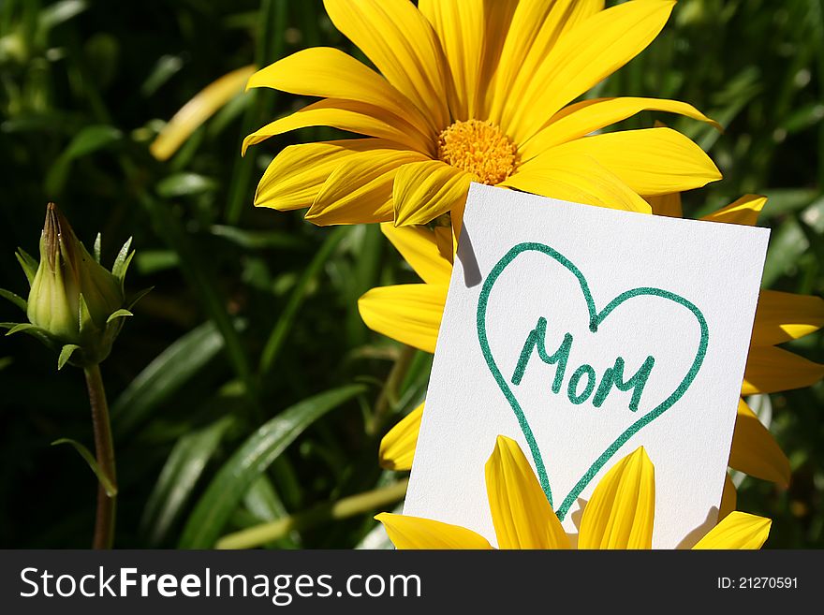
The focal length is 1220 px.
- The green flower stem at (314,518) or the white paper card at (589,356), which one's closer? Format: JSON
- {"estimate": "white paper card"}
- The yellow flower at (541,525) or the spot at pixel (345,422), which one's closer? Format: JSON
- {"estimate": "yellow flower at (541,525)"}
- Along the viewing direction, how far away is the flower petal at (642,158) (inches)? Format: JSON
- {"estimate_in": 8.8}
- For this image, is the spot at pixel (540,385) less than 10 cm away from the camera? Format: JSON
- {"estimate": false}
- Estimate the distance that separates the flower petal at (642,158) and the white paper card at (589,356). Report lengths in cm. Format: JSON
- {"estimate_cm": 3.8}
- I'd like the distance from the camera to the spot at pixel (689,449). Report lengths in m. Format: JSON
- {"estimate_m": 0.224}
